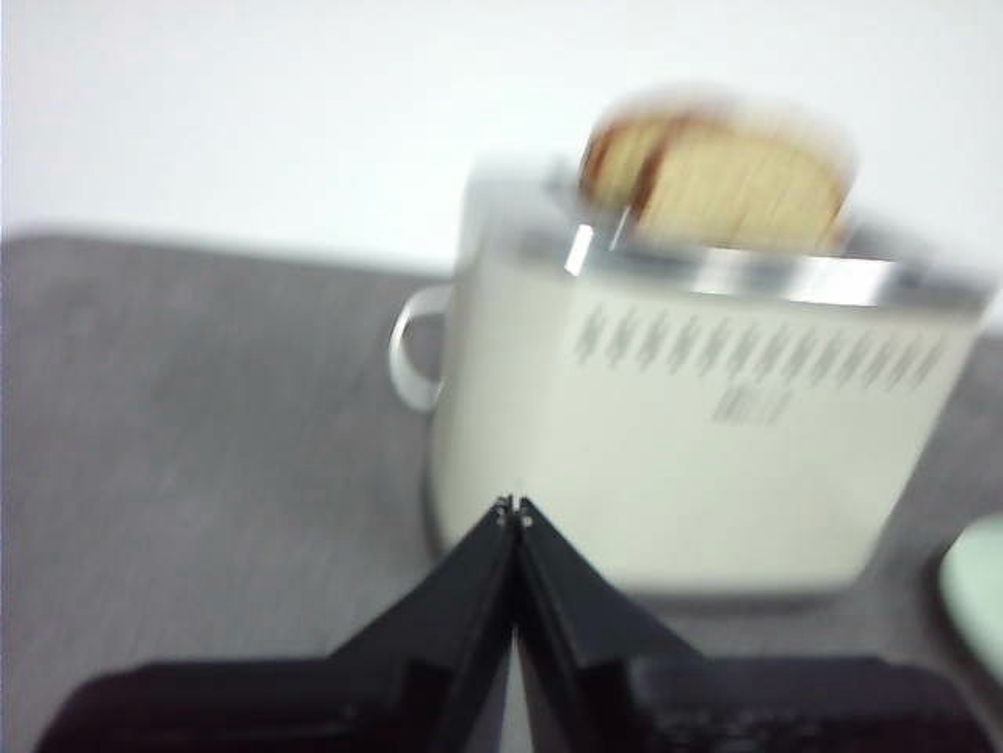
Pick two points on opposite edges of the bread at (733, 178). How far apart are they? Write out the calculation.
True size ≈ 12.6 cm
Edge pixels: (583, 165), (847, 188)
Size in the image = √((847 - 583)² + (188 - 165)²) = 265 px
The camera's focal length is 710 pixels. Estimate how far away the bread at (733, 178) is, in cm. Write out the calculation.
Depth = focal length · true size / size in the image = 710 · 12.6 / 265 = 33.8 cm
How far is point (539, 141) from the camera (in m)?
0.757
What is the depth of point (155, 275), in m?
0.663
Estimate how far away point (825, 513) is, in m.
0.353
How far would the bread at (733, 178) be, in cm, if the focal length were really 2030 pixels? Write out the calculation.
Depth = focal length · true size / size in the image = 2030 · 12.6 / 265 = 96.5 cm
